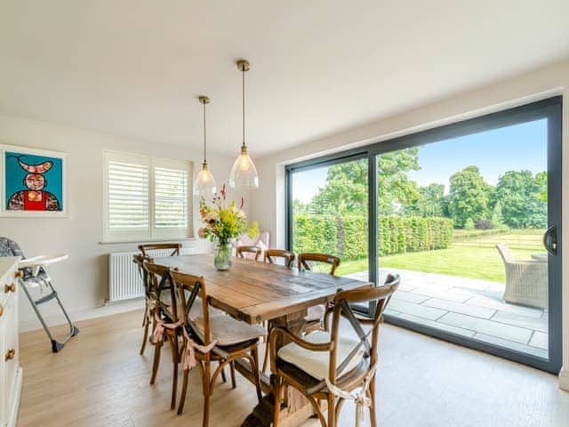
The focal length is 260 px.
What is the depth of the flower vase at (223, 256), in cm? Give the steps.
Opposite edges: (222, 238), (222, 270)
Real span ≈ 28.6 cm
Apparent span = 270 - 238 = 32 px
Depth = focal length * real span / apparent span = 260 * 28.6 / 32 = 232.4 cm
